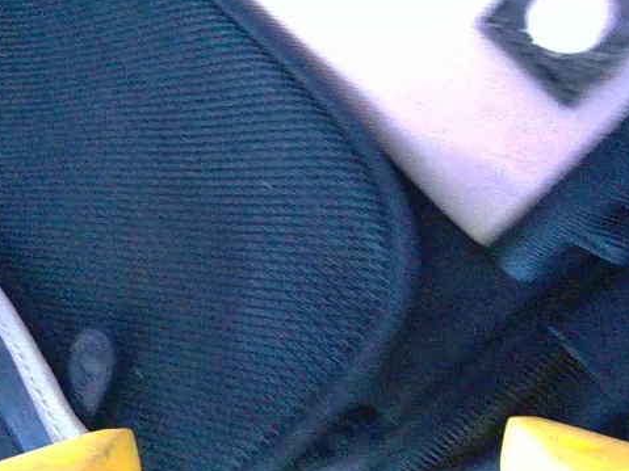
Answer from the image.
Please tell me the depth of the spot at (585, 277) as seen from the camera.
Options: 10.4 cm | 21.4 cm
10.4 cm
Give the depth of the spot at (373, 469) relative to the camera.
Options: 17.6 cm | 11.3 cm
11.3 cm
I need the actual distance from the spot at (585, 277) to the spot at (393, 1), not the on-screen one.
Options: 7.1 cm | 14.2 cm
7.1 cm
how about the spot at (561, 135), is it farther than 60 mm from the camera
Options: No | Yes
Yes
